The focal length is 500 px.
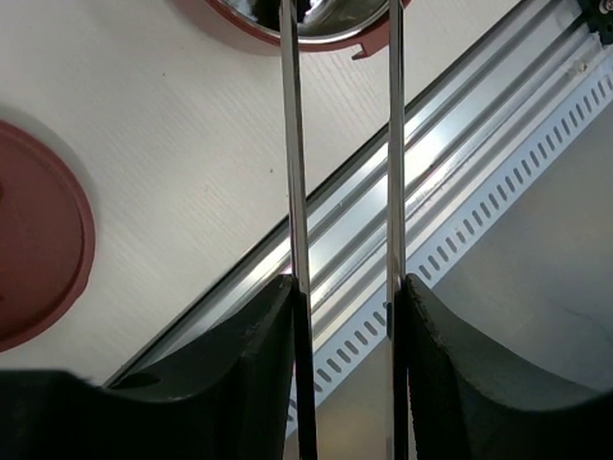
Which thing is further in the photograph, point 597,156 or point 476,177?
point 597,156

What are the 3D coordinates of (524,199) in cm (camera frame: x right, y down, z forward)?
(19.8, -2.8, 44.1)

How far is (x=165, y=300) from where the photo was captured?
0.350 metres

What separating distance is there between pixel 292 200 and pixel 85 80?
0.149 m

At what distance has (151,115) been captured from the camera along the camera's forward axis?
0.318 metres

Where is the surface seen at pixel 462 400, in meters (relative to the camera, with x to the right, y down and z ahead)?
(0.021, 0.023, 0.067)

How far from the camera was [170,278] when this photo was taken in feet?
1.141

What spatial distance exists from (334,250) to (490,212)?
151 mm

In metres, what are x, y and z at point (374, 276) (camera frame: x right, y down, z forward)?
(0.055, 0.037, 0.405)

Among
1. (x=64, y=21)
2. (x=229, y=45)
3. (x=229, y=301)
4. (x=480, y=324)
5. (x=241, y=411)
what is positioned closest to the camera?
(x=241, y=411)

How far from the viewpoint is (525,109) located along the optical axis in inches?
16.43

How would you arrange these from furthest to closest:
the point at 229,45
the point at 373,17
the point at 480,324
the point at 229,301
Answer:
the point at 480,324 > the point at 229,301 > the point at 229,45 > the point at 373,17

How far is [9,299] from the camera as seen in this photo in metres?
0.313

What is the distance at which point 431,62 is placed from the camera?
37.7 centimetres

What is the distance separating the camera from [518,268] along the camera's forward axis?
460mm

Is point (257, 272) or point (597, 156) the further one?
point (597, 156)

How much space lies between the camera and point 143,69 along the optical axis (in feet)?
1.017

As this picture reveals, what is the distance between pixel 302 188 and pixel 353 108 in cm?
7.1

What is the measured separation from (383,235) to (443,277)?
2.97 inches

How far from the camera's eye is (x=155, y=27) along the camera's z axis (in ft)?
1.006

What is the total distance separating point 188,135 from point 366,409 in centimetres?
27.6

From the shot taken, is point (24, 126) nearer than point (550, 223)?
Yes

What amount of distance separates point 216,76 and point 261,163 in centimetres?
6.4
